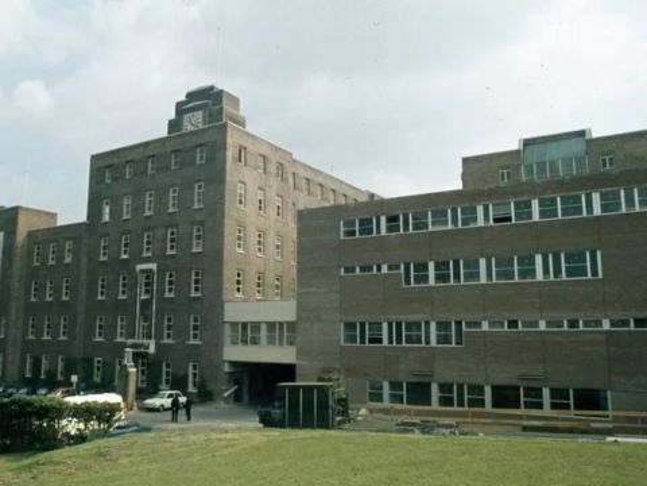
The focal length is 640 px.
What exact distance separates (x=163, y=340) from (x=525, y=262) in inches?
1212

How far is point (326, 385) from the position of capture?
31.0 m

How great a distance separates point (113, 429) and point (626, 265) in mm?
28114

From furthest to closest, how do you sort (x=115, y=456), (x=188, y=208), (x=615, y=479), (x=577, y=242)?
1. (x=188, y=208)
2. (x=577, y=242)
3. (x=115, y=456)
4. (x=615, y=479)

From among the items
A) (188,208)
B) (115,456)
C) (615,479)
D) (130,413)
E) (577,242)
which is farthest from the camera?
(188,208)

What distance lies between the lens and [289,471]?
1648cm

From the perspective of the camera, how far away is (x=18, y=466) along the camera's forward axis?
72.5 ft

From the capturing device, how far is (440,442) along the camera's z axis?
20.7 metres

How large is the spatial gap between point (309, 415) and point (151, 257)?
30957 mm

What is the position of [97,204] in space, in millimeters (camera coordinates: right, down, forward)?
(-22523, -3837, 62588)

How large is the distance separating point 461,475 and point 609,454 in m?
5.16

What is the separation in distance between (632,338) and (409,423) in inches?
499

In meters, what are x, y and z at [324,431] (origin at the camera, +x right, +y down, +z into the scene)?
(0.02, 7.73, 26.41)

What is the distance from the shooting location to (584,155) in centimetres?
4895

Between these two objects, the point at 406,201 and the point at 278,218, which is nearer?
the point at 406,201

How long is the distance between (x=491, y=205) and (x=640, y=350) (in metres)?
11.5

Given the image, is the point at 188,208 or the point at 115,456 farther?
the point at 188,208

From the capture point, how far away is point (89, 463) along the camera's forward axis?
20.7 m

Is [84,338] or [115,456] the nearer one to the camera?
[115,456]

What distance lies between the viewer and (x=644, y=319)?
34875mm

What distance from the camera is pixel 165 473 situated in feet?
57.8

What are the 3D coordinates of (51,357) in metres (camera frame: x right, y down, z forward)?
(-26.78, 11.24, 61.58)

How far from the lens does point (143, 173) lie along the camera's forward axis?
196 feet
